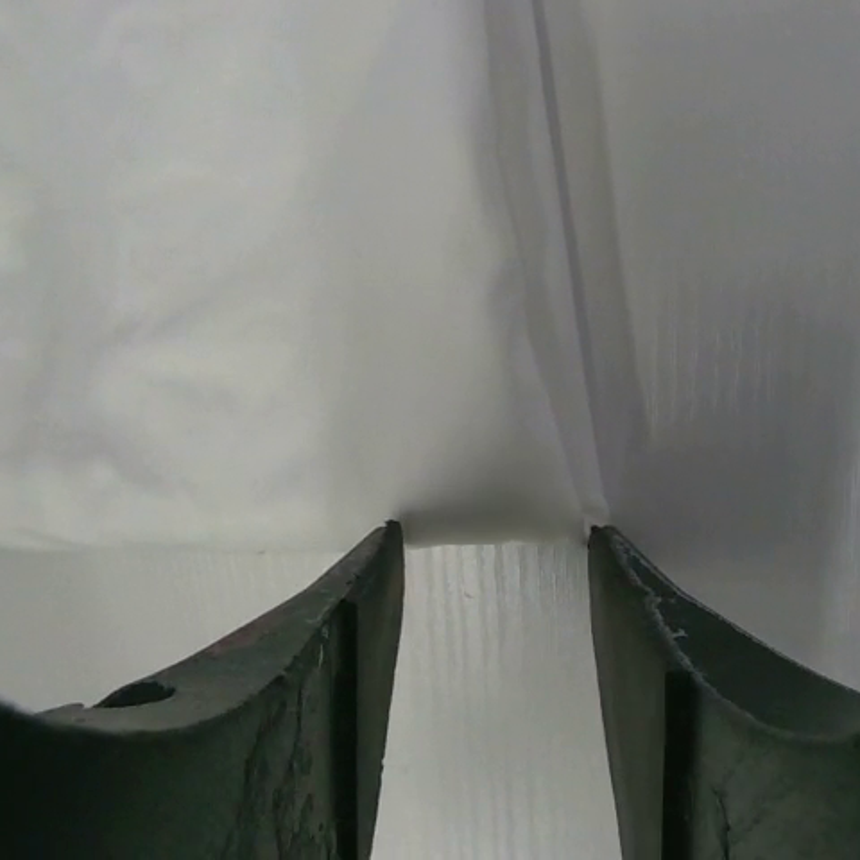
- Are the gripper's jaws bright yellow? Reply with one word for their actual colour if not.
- Black
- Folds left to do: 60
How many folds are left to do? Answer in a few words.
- 60 folds
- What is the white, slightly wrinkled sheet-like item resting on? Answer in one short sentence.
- It is resting on a pale, smooth surface.
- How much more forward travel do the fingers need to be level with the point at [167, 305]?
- 6.4 centimetres
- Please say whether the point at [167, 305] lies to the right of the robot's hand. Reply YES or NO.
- NO
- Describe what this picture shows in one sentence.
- Two dark gripper fingers reach toward the edge of a white, slightly wrinkled sheet-like item lying on a pale surface.
